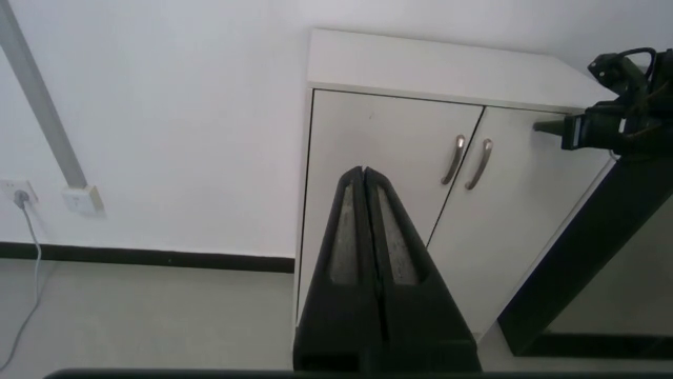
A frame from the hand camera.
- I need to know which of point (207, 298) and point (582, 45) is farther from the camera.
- point (207, 298)
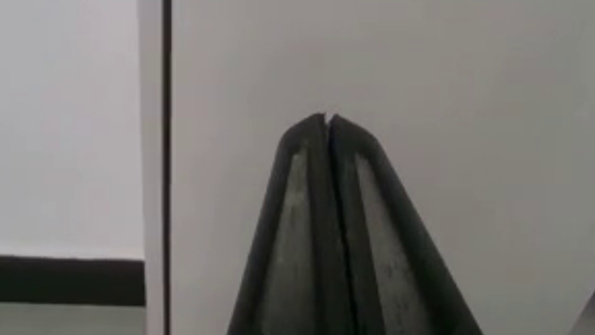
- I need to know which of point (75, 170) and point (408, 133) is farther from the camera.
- point (75, 170)
